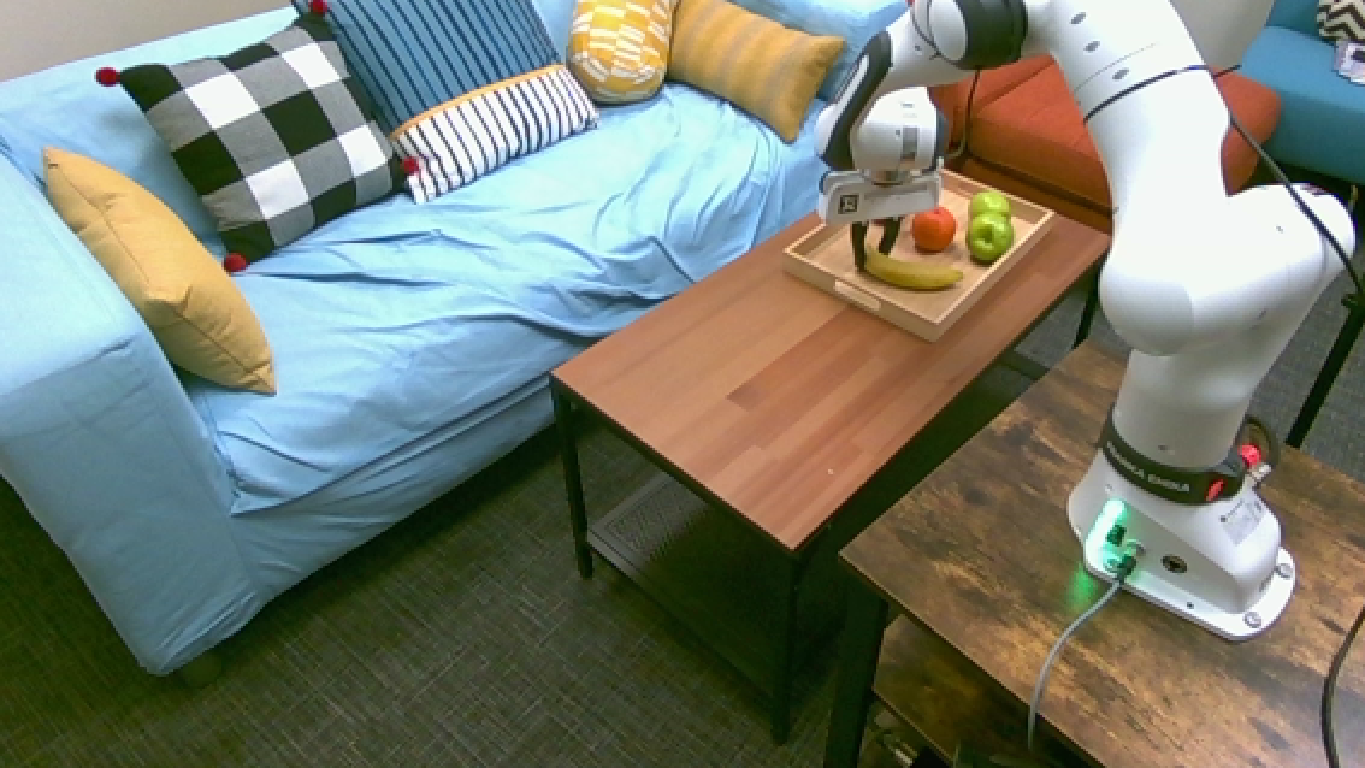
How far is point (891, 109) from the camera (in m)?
1.30
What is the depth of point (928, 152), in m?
1.30
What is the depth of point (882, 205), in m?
1.48
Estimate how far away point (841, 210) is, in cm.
145.4
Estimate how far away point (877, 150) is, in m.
1.29
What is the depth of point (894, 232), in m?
1.52
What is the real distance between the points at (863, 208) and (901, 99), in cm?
20.3
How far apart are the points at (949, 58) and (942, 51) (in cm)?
1.2
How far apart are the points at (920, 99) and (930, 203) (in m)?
0.23
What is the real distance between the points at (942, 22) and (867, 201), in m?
0.42
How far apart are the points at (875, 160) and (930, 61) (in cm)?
20.4
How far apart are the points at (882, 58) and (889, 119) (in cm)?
14.6
